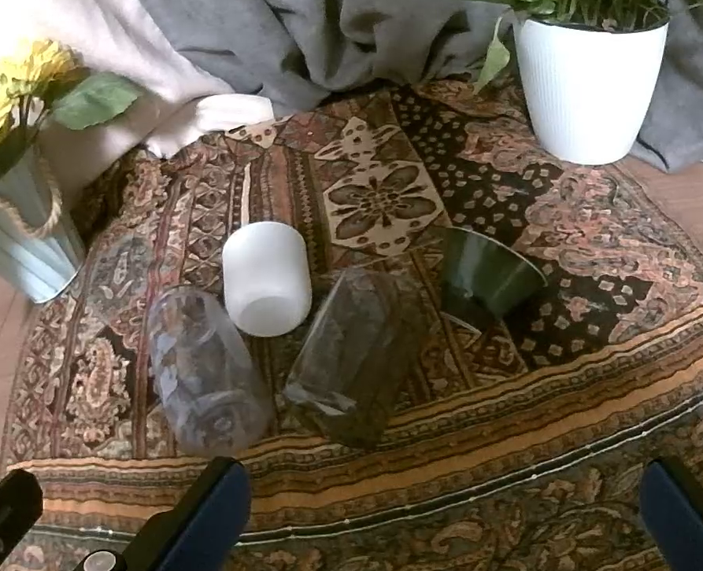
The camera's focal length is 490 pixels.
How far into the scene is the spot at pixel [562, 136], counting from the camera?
About 0.410 m.
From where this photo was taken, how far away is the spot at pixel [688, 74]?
About 0.339 m.
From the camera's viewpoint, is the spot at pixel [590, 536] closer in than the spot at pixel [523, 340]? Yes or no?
Yes.
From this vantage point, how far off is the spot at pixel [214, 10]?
About 0.416 m.
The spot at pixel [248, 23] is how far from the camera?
About 0.434 m.
